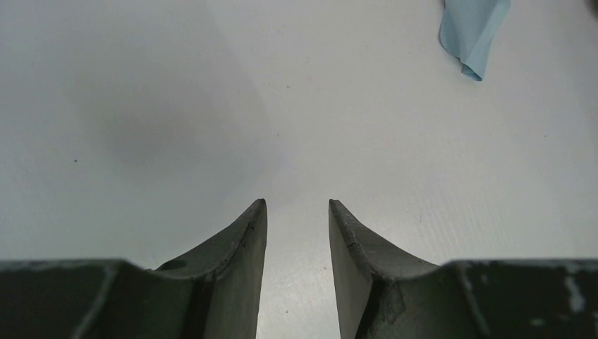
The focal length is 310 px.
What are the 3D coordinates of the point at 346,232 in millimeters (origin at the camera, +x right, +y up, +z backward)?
(15, -20, -100)

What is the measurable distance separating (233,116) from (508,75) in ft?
0.780

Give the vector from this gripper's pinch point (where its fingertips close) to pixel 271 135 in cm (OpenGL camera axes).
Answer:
(-1.8, 4.1, -4.8)

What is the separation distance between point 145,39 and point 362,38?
0.143 meters

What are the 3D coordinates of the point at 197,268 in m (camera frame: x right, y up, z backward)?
(-0.024, -0.022, -0.070)

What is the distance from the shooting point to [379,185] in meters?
0.221

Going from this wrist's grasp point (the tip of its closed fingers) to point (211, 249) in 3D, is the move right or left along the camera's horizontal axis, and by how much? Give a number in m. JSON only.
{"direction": "left", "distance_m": 0.023}

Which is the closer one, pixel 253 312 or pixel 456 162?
pixel 253 312

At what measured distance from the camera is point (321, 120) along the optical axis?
0.683ft

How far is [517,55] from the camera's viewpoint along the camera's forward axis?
26.4cm

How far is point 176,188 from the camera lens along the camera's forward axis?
18.0 cm

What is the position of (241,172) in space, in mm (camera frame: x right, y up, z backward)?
(-38, 0, -192)

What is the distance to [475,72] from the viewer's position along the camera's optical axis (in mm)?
237

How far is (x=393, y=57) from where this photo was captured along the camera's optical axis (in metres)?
0.226

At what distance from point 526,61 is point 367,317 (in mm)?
304

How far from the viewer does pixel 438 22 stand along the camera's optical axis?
239 millimetres

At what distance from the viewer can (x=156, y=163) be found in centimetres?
17.7

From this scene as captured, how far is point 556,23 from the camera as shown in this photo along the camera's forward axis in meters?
0.279

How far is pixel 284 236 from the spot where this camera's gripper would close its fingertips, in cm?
5.6

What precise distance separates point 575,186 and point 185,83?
0.350 metres

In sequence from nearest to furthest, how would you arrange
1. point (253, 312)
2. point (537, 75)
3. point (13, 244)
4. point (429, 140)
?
point (253, 312) → point (13, 244) → point (429, 140) → point (537, 75)

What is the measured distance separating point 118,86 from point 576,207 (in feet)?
1.273

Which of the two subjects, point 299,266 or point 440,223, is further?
point 440,223

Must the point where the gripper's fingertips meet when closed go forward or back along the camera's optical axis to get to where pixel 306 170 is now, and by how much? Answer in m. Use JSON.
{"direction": "forward", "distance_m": 0.055}

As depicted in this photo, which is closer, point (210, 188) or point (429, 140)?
point (210, 188)

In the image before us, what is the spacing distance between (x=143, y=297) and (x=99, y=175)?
15.9cm

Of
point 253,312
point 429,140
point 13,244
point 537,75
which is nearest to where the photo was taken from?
point 253,312
